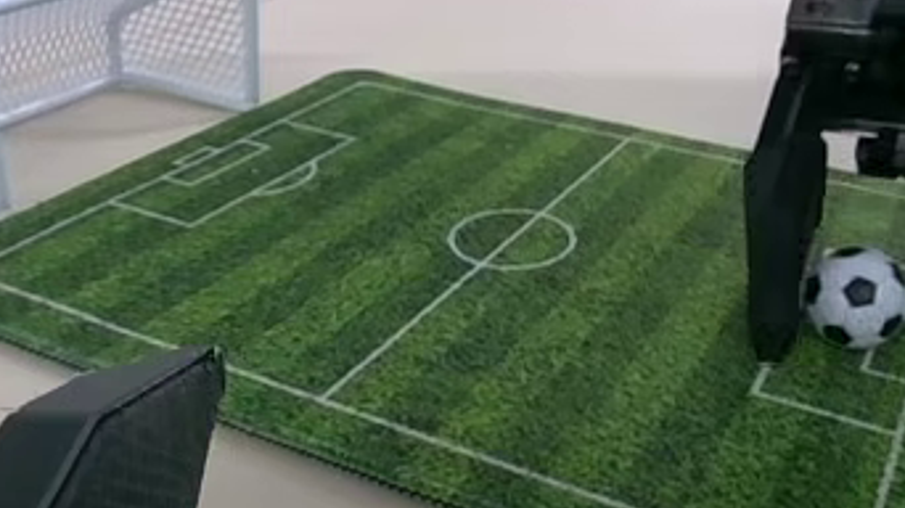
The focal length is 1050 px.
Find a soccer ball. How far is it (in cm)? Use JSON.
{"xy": [858, 297], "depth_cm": 23.3}
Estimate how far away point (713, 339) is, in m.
0.234
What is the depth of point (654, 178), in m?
0.316
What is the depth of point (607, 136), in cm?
34.4
